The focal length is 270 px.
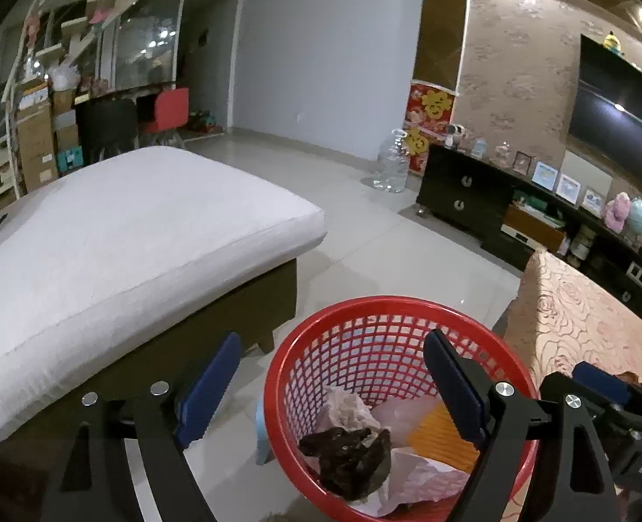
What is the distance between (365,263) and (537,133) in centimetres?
137.3

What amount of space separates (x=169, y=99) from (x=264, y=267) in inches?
79.10

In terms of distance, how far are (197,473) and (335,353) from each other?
1.588 feet

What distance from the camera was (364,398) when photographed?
279 mm

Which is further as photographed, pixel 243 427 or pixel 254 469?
pixel 243 427

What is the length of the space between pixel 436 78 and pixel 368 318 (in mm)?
1859

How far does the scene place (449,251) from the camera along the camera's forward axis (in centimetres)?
122.1

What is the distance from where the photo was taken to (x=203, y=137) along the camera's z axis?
2970 mm

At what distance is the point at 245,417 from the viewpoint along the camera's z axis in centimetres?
53.0

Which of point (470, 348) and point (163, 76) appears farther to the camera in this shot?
point (163, 76)

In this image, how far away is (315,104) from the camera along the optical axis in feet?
7.198

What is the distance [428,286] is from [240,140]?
265.3 cm

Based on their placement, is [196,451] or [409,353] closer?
[409,353]

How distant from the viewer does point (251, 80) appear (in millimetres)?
2609

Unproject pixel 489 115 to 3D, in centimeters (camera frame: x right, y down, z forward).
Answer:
(105.2, -92.7, 129.3)

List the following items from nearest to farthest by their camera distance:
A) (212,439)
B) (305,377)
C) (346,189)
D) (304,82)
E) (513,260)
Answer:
(305,377) → (212,439) → (513,260) → (346,189) → (304,82)

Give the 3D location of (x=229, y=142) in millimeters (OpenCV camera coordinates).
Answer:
(-1017, -1300, 2688)

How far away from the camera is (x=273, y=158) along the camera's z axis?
87.08 inches

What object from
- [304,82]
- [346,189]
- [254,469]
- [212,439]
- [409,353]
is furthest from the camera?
[304,82]

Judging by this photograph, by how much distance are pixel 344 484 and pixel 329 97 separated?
8.164ft

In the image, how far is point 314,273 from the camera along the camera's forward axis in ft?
3.294

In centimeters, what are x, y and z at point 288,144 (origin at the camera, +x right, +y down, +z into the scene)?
(-33.6, -117.8, 257.3)

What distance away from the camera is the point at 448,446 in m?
0.177
